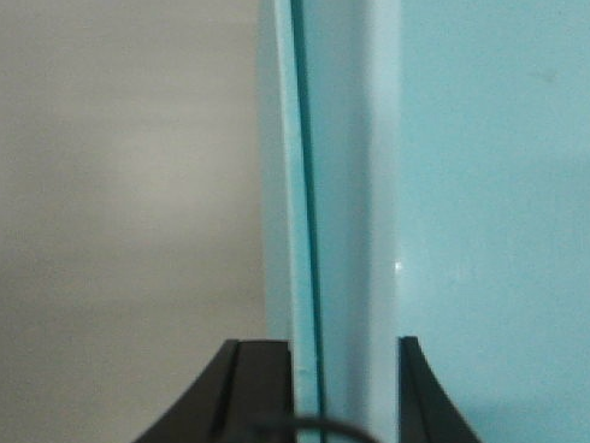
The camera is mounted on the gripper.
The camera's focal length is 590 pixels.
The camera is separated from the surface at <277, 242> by 166 millimeters.
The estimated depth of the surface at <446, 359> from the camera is 205 millimeters.
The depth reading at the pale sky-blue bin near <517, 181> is 199 millimeters.
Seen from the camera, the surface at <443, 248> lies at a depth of 202 millimeters.
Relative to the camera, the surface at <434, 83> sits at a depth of 194 millimeters.
